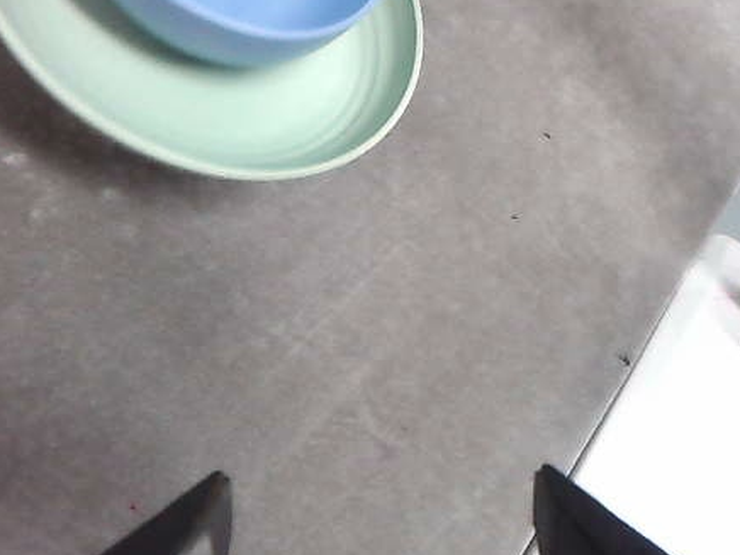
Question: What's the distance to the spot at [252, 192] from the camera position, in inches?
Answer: 15.7 inches

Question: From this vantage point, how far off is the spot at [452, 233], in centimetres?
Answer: 44.0 centimetres

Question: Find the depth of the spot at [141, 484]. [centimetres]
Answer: 31.2 centimetres

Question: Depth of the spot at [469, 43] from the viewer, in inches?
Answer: 20.8 inches

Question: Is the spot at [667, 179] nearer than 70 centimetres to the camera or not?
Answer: yes

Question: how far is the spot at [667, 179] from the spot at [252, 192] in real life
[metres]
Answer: 0.304 metres

